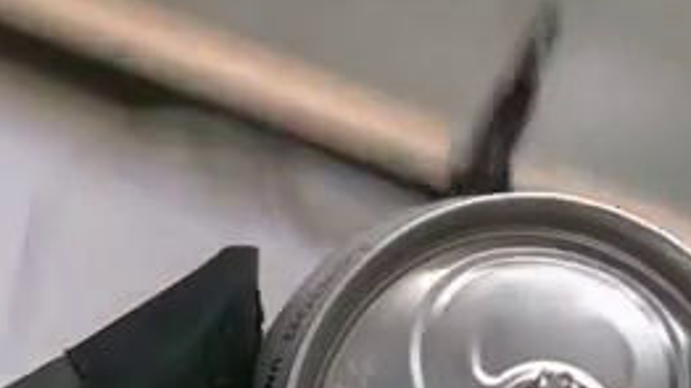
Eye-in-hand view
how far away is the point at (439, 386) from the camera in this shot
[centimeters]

8.4 cm

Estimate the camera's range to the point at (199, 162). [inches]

13.1 in

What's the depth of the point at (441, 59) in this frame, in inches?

50.4 in

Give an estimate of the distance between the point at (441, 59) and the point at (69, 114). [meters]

0.988 m

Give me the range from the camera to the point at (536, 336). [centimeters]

8.5 cm

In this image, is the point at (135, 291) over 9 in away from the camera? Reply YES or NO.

YES

